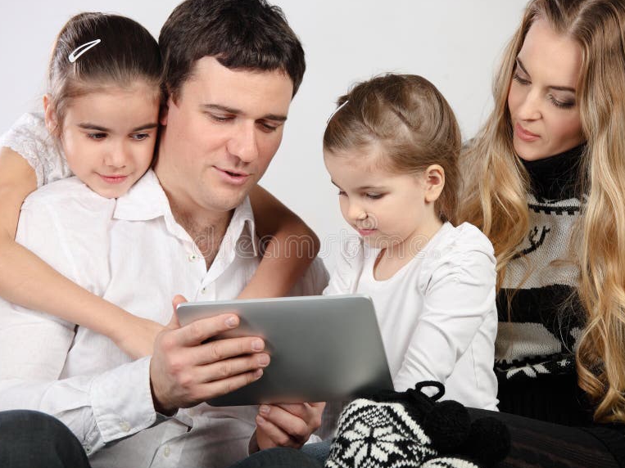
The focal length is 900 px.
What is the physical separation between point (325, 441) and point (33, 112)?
47.7 inches

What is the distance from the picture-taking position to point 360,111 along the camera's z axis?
2.26 meters

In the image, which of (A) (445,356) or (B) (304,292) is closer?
(A) (445,356)

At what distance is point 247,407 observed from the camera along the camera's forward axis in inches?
96.9

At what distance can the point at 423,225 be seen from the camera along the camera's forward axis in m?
2.29

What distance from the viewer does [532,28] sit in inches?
101

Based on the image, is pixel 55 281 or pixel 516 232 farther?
pixel 516 232

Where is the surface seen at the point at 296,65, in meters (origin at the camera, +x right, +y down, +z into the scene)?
(-0.04, -0.46, 2.48)

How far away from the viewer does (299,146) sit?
12.5 ft

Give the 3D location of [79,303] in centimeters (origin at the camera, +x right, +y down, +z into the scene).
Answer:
(-55, 16, 214)

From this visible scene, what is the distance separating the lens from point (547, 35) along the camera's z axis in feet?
8.20

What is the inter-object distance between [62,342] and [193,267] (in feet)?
1.30

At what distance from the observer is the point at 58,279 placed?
2170mm

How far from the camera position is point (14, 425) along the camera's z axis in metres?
1.73

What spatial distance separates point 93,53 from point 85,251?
516mm

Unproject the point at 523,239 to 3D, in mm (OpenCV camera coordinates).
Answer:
(603, 15, 2583)

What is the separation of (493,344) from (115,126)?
3.70 feet

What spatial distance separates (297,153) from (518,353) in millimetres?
1626

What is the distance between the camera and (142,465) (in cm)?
218

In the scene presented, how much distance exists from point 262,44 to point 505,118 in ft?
2.62
